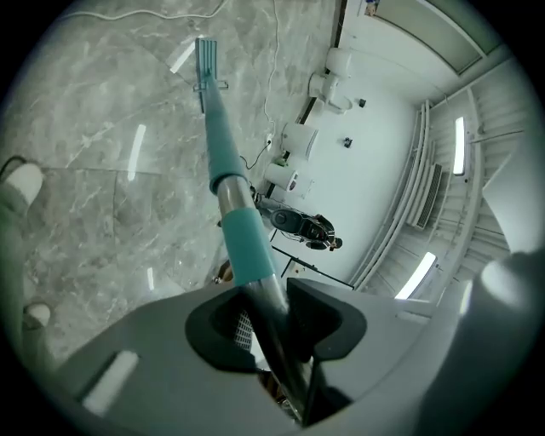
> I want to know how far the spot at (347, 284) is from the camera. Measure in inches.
Roughly 52 in from the viewpoint.
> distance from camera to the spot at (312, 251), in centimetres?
That's 272 cm.
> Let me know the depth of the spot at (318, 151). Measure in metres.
I'd estimate 2.34 m.
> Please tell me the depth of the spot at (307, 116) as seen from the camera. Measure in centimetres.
Roughly 222 cm.
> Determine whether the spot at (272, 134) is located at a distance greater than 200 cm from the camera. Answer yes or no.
No.
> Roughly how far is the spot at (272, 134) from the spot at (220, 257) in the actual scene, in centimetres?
About 181 cm apart.
